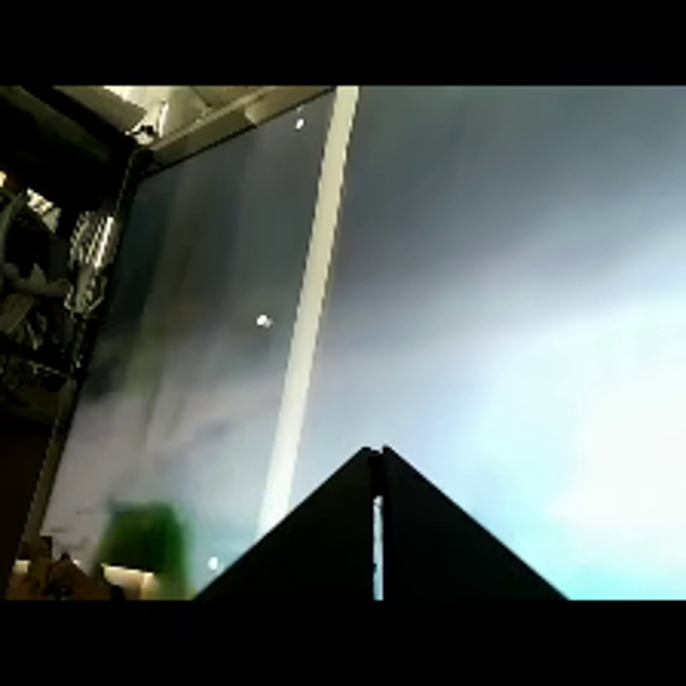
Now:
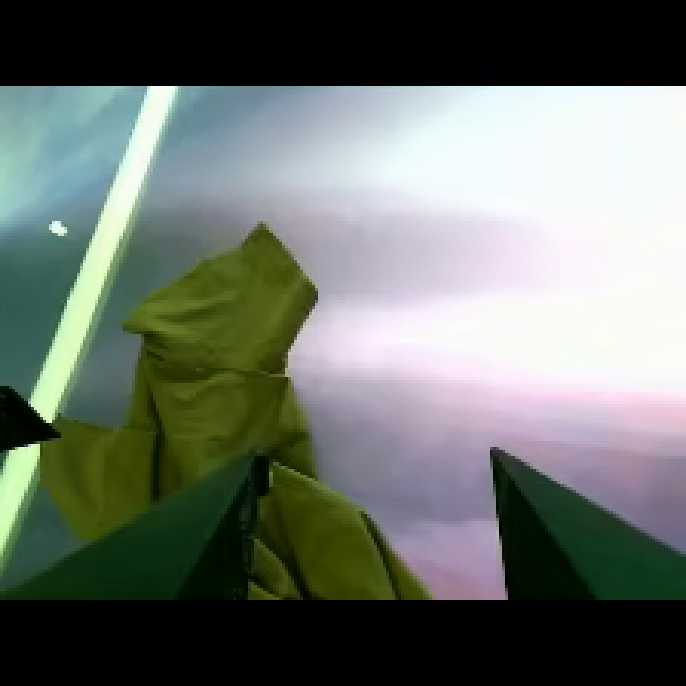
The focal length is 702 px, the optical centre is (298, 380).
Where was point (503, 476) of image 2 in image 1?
on the gripper
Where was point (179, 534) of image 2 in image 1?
on the gripper
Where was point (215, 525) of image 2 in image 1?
on the gripper
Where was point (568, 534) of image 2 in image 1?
on the gripper
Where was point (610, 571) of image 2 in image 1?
on the gripper
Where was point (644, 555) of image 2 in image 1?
on the gripper
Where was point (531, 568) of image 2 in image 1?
on the gripper
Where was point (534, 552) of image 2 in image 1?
on the gripper
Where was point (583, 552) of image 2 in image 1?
on the gripper
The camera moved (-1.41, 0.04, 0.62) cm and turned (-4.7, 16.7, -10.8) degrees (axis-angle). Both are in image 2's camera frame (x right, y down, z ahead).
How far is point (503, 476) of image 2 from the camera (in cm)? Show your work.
In image 1: it moves with the camera, so can't triangulate
Depth ≈ 15.2 cm
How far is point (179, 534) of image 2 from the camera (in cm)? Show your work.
In image 1: it moves with the camera, so can't triangulate
Depth ≈ 11.9 cm
